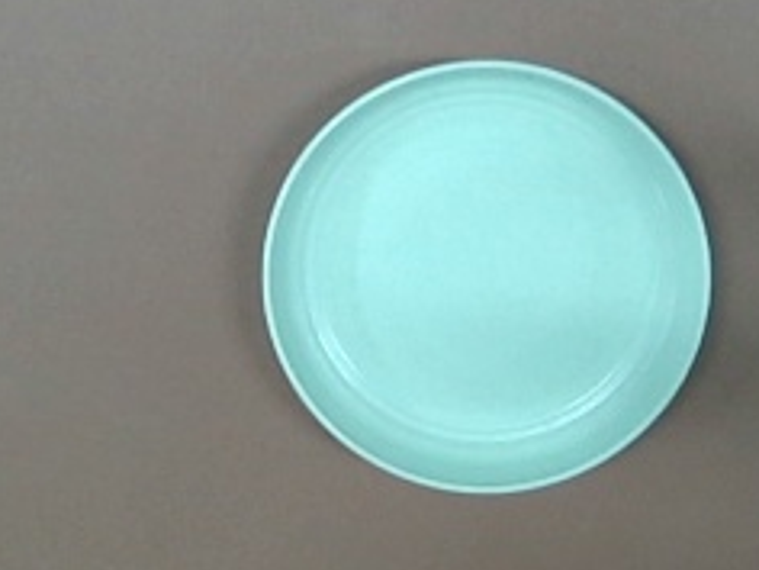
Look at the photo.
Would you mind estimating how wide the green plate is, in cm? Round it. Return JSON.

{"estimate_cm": 20}

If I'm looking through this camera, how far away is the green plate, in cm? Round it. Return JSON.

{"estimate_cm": 58}

